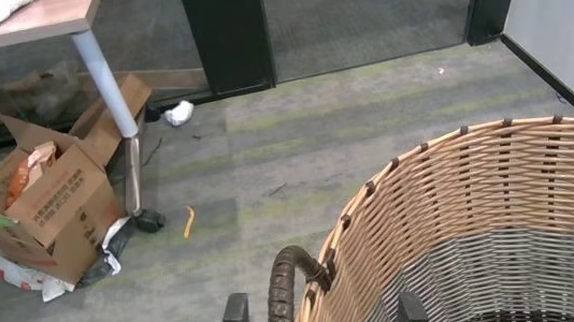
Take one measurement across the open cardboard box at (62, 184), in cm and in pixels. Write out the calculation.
Real span: about 38.0 cm
Opposite edges: (7, 157), (121, 213)
Span in the image = sqrt((121 - 7)^2 + (213 - 157)^2) = 127 px
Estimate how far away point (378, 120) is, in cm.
162.7
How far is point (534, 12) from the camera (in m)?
1.65
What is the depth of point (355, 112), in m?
1.68
